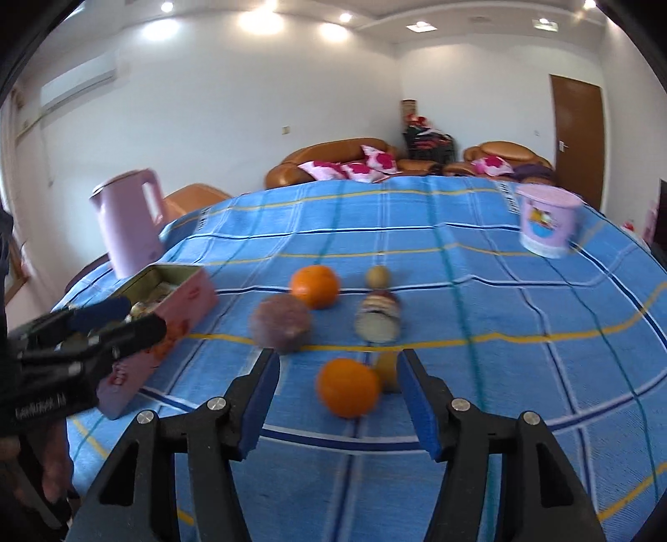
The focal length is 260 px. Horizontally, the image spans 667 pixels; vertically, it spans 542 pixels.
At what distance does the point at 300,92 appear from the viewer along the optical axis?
2316 mm

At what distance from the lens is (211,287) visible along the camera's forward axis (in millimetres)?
267

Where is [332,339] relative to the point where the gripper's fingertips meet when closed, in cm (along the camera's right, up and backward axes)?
(-0.4, -0.6, -7.6)

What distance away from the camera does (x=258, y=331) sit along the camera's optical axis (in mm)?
178

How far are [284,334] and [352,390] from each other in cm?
6.6

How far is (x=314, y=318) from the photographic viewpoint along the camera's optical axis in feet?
0.758

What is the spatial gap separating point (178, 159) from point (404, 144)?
134.93 inches

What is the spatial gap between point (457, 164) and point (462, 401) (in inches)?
139.88

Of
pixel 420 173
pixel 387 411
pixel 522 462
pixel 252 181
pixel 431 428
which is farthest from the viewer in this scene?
pixel 420 173

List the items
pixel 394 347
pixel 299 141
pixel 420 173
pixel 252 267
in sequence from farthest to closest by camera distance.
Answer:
pixel 420 173, pixel 299 141, pixel 252 267, pixel 394 347

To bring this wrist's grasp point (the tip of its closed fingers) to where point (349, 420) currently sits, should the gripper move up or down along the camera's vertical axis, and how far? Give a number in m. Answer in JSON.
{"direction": "down", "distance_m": 0.045}

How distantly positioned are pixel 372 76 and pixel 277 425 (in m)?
4.289

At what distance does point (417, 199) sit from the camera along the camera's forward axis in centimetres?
39.0

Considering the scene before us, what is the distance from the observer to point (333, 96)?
2614 millimetres

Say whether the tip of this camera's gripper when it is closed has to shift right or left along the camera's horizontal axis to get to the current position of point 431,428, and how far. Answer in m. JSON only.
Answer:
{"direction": "right", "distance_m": 0.029}

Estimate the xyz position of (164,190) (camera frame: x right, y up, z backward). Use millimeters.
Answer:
(-1533, 863, -1792)

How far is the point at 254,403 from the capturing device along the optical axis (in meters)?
0.080

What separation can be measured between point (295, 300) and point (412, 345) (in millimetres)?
95

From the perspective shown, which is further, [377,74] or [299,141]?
[377,74]

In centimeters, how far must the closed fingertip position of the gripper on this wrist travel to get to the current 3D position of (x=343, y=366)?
1.8

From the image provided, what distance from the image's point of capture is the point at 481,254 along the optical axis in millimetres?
275

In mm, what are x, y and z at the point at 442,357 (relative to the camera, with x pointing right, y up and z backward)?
(76, -50, -167)

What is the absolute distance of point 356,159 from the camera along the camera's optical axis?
278.0 cm

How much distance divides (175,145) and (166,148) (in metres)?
0.088

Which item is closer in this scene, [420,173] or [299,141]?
[299,141]

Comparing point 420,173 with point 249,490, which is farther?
point 420,173

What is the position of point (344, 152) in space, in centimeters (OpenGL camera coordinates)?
(9.4, 157.8, -270.1)
